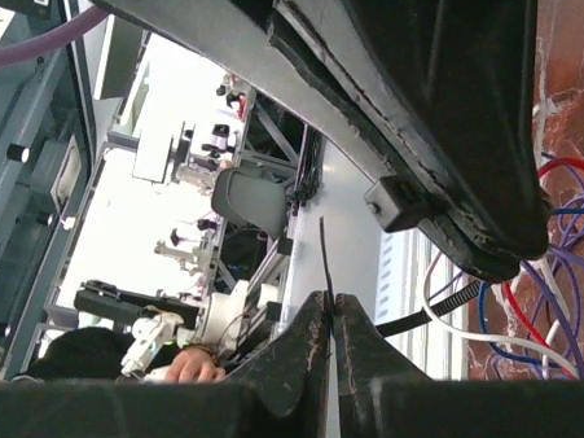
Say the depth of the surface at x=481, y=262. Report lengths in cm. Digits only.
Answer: 8.5
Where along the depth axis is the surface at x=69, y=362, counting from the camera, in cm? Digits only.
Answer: 97.8
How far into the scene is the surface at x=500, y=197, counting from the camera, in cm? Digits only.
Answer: 8.5
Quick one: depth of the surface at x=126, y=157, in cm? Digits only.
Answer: 372.9
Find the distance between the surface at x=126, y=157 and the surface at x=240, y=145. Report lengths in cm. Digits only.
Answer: 80.7
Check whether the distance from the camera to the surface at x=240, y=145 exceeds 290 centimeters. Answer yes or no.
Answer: Yes.
